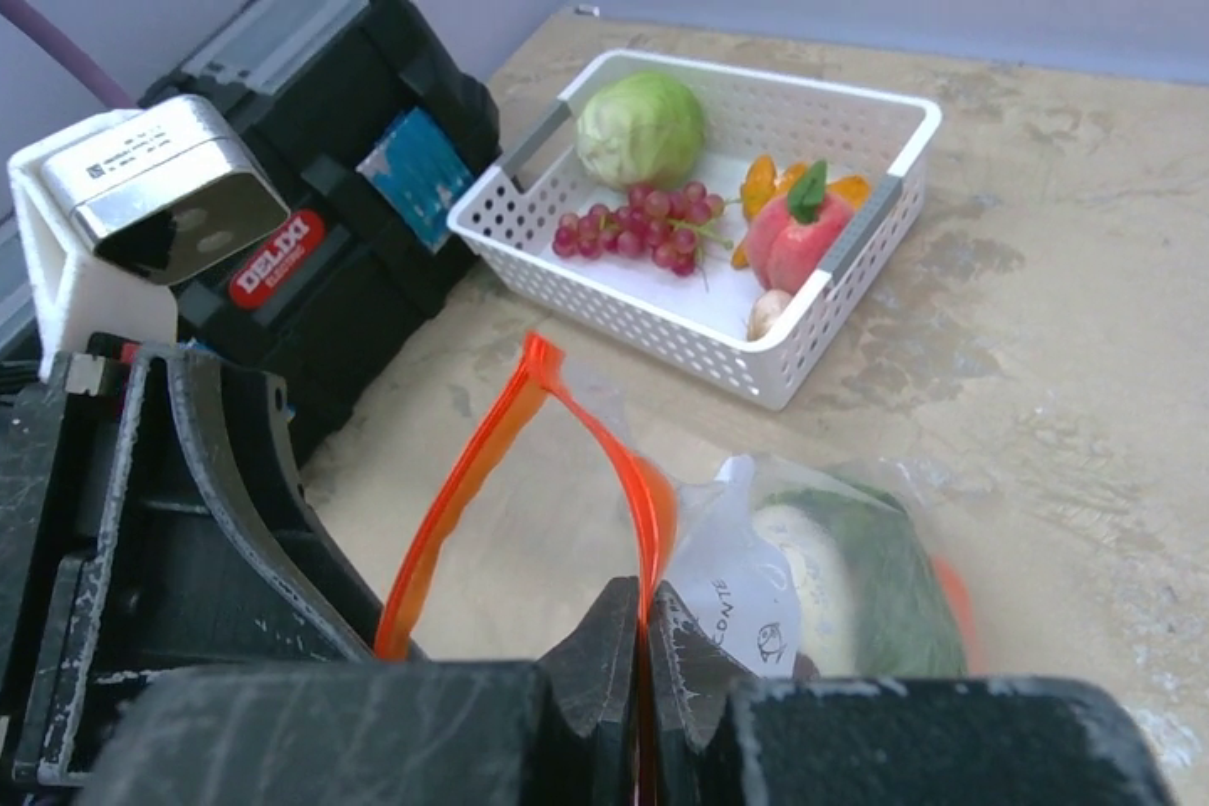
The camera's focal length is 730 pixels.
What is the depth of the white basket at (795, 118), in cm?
52.6
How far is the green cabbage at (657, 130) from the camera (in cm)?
54.2
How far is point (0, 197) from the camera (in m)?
0.55
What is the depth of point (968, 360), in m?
0.44
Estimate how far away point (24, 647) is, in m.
0.16
